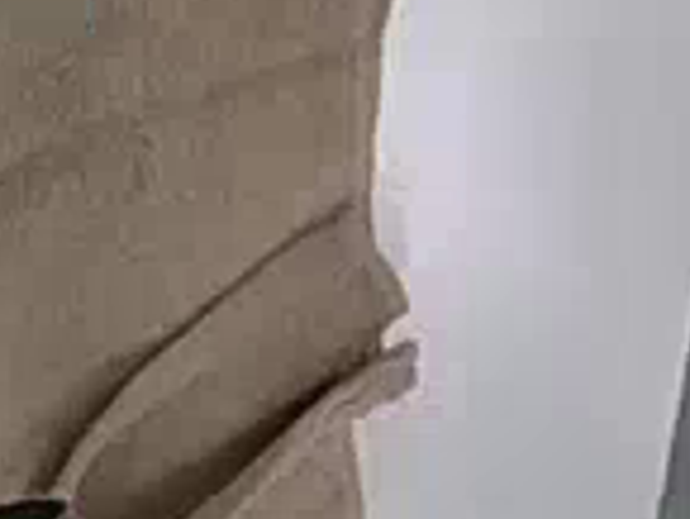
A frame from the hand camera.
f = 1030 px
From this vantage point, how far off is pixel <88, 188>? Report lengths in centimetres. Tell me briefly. Seen from the camera, pixel <88, 188> lies at a depth of 31cm.
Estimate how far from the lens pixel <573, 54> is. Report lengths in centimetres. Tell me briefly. From the viewpoint of this photo, pixel <573, 54> is 44cm away.
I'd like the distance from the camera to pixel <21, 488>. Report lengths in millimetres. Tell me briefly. The range from the camera to pixel <21, 488> is 353mm.
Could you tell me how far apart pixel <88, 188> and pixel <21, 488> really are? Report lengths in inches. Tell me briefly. Taking depth into account, pixel <88, 188> and pixel <21, 488> are 4in apart.
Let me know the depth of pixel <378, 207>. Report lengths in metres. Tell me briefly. From the viewpoint of this photo, pixel <378, 207> is 0.41m away.
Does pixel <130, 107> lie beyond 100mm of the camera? Yes
